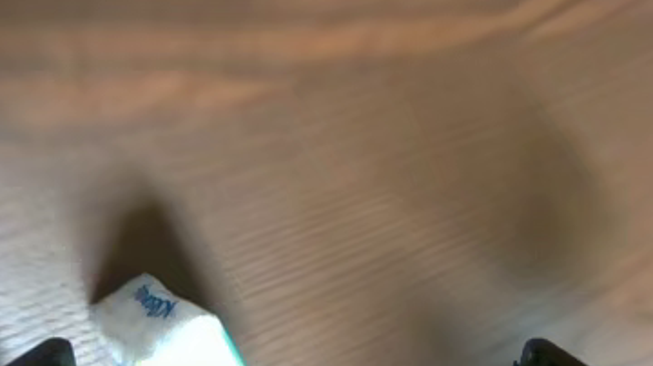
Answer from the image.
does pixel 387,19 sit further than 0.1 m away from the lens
Yes
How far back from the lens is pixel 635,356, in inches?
Around 16.3 in.
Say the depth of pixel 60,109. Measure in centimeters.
17.8 cm, roughly.
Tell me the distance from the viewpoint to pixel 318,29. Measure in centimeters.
I'd say 22.7 cm.
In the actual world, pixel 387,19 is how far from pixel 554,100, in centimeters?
They're about 12.3 cm apart.
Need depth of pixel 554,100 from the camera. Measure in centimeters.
Pixel 554,100 sits about 31.9 cm away.
